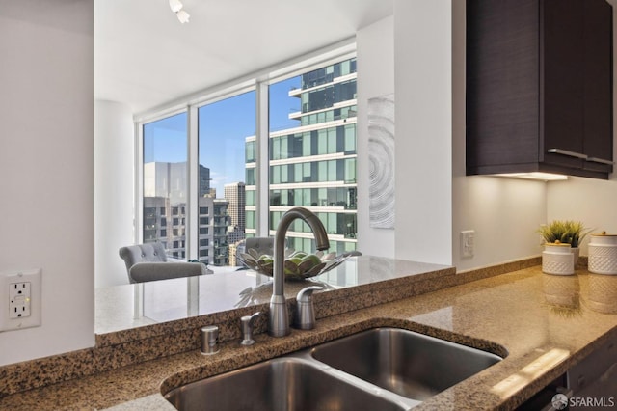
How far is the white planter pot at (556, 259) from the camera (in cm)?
203.7
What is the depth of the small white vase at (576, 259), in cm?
219.3
